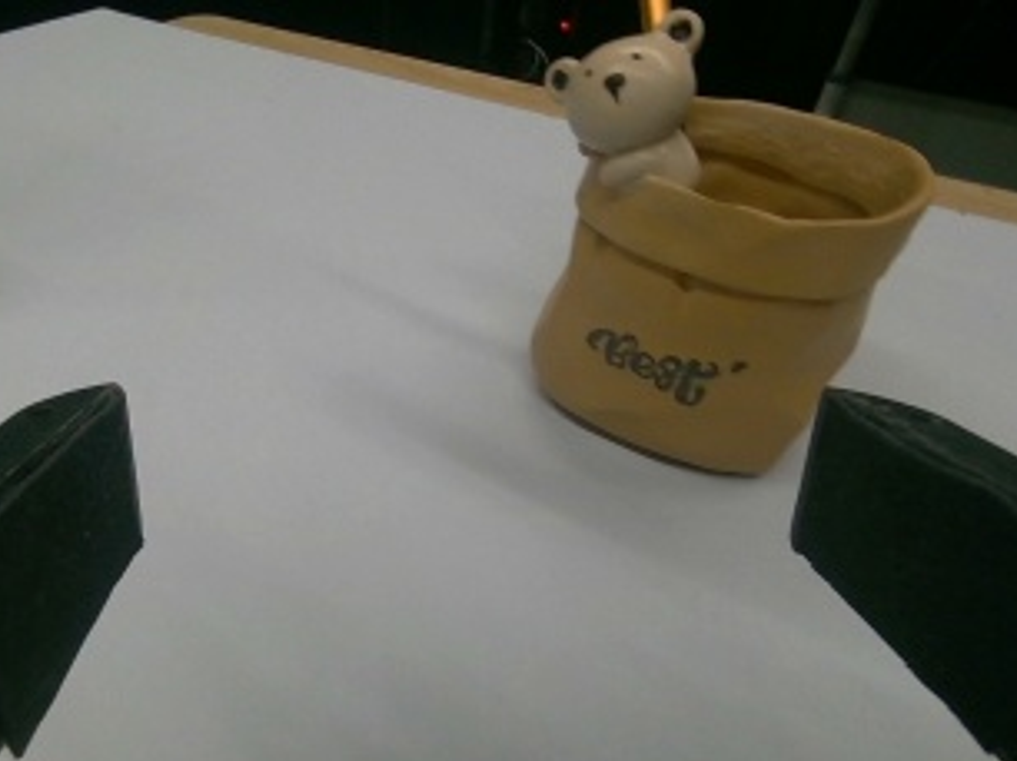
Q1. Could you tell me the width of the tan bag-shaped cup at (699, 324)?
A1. 7.3 cm

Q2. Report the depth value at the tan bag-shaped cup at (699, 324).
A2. 16.8 cm

